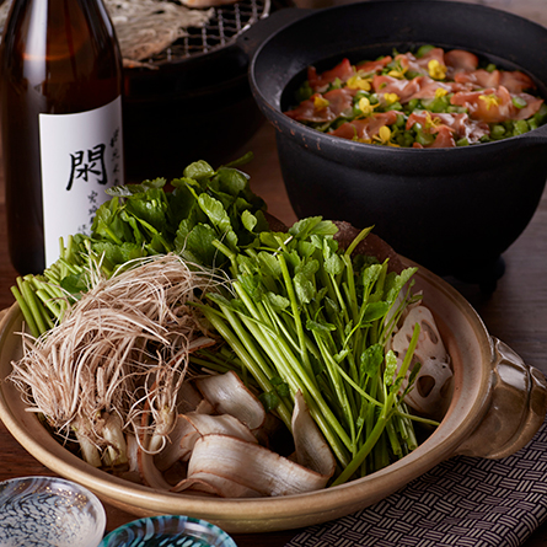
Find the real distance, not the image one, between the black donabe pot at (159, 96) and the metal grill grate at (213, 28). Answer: 10.8 centimeters.
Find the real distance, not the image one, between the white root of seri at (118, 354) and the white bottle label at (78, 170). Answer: 17.6 centimeters.
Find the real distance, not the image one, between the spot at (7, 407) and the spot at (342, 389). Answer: 18.7 centimeters.
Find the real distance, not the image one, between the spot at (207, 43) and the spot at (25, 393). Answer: 38.1 centimeters.
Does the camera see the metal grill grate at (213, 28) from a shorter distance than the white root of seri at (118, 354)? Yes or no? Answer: No.
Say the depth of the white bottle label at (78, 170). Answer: 82.6 centimeters.
